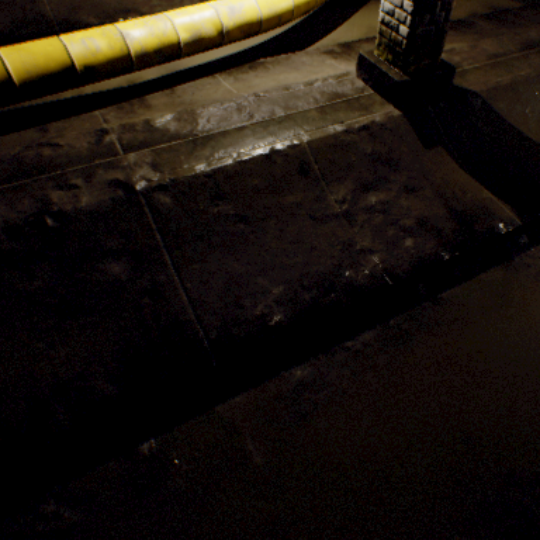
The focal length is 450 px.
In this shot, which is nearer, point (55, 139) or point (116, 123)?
point (55, 139)

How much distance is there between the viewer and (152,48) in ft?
14.0

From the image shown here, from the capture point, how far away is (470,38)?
526 cm

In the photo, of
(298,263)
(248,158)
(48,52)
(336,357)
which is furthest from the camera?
(48,52)

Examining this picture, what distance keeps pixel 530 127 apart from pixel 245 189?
2.79m

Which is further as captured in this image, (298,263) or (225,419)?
(298,263)

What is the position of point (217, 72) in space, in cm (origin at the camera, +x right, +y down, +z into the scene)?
(-54, -213, 486)

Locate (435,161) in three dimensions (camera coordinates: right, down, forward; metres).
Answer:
(1.40, -0.92, 3.60)

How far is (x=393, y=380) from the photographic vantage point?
2658 mm

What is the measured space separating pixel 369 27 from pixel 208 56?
230 centimetres

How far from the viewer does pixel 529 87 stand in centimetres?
403

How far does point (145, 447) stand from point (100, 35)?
137 inches

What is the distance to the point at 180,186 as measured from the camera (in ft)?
10.4

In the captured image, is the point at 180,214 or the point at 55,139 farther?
the point at 55,139

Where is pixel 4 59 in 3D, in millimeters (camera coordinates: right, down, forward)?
(-2079, -1685, 3821)

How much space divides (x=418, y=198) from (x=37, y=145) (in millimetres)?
2852

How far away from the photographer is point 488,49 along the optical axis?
4438 millimetres

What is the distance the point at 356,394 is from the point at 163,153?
7.06 ft

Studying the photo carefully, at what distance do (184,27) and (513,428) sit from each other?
4.35 m

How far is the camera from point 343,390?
2640 millimetres

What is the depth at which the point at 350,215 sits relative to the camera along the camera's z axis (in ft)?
10.8

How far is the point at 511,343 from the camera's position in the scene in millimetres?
2766

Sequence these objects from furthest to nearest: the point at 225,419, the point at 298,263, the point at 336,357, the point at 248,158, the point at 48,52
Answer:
the point at 48,52 > the point at 248,158 > the point at 298,263 > the point at 336,357 > the point at 225,419
